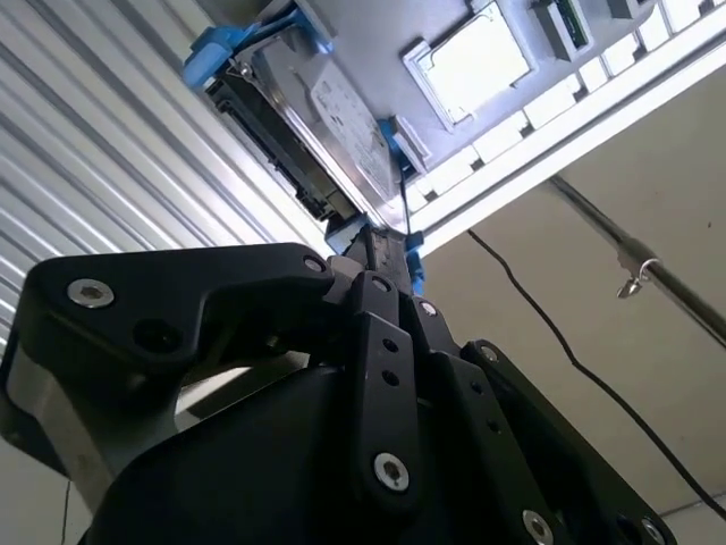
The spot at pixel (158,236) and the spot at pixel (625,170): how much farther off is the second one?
Around 78 cm.
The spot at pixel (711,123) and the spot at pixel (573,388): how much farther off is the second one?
Around 52 cm.
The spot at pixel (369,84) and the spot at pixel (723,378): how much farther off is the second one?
Around 119 cm.
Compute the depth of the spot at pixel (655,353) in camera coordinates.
Around 144 cm.
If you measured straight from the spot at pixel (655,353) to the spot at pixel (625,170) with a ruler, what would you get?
Around 67 cm.
